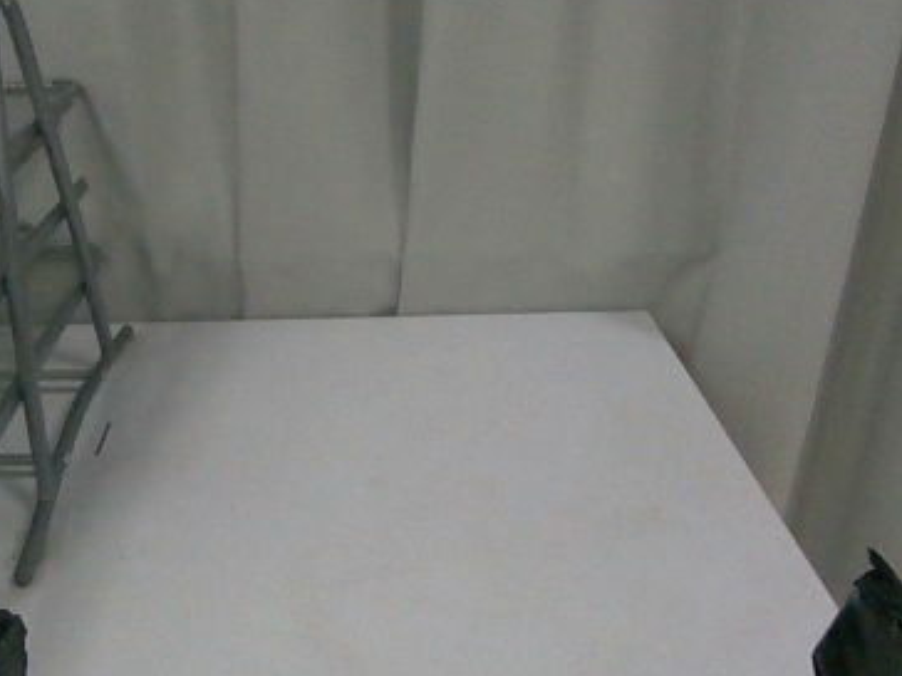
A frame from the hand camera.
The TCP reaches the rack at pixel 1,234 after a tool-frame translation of 158 millimeters to the left, 101 millimeters down and 371 millimeters forward.
